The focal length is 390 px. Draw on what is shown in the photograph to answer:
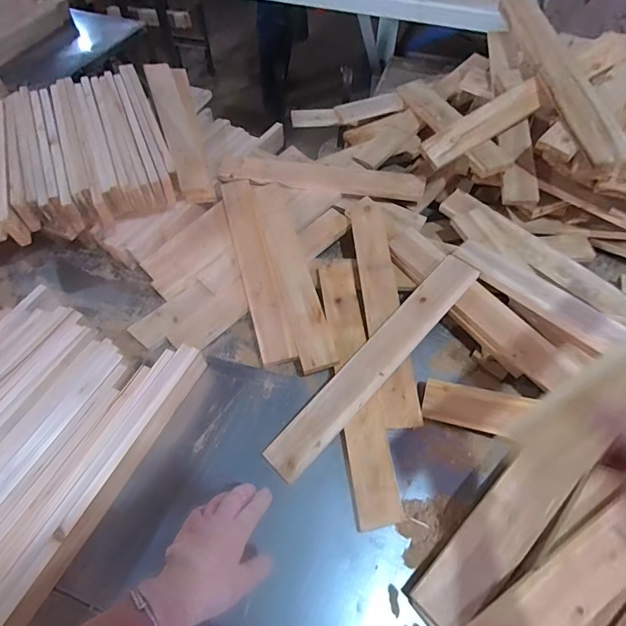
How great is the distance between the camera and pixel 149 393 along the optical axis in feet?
2.148

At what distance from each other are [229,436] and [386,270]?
44.7cm

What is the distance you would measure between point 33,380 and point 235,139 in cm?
76.7

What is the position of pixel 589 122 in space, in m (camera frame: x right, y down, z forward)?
(0.538, -0.372, 0.779)

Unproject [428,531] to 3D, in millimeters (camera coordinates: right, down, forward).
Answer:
(177, 338, 616)

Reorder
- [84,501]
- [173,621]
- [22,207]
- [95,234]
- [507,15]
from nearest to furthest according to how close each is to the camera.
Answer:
[173,621] → [84,501] → [22,207] → [95,234] → [507,15]

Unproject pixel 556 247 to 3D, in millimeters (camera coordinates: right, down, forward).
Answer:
(567, -154, 933)

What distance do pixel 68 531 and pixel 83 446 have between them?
0.116 meters

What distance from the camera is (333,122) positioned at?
3.992 feet

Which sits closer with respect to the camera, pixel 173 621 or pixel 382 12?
pixel 173 621

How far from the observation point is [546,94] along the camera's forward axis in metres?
0.868

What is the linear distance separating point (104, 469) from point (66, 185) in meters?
0.593

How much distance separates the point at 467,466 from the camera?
0.671 metres

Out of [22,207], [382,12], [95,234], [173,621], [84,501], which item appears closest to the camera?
[173,621]

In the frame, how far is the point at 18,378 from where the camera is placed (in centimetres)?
68.1

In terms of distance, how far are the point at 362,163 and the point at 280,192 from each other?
226 mm

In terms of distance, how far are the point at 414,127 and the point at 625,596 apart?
103.2 centimetres

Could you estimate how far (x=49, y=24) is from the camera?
5.311ft

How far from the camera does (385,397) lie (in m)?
0.704

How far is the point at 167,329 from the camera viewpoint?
0.797m

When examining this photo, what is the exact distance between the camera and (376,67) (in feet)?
7.112

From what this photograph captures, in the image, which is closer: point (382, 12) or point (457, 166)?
point (457, 166)
